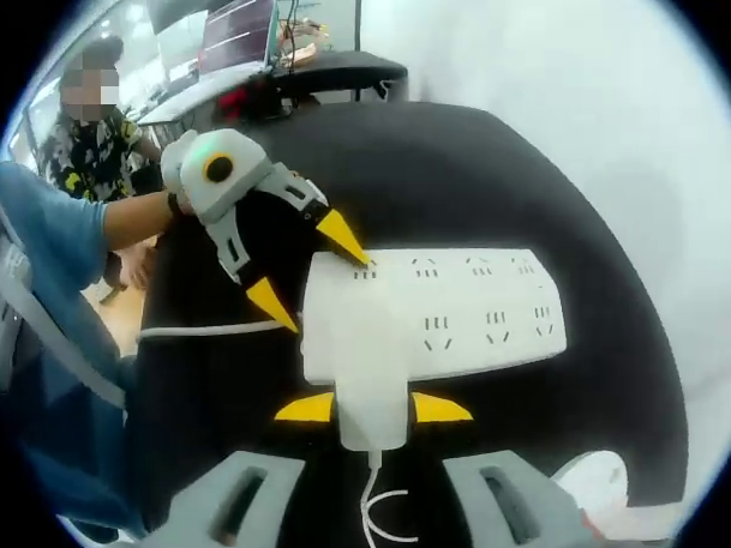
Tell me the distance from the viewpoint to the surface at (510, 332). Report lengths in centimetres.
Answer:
About 16.4 centimetres.
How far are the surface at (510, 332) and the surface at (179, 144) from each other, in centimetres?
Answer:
About 30.8 centimetres.
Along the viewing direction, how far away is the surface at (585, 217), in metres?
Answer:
About 0.298 metres.
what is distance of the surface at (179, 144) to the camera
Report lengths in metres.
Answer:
About 0.153 metres.
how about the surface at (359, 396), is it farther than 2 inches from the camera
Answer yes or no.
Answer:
Yes.
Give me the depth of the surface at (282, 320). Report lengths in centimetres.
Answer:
About 17.0 centimetres.
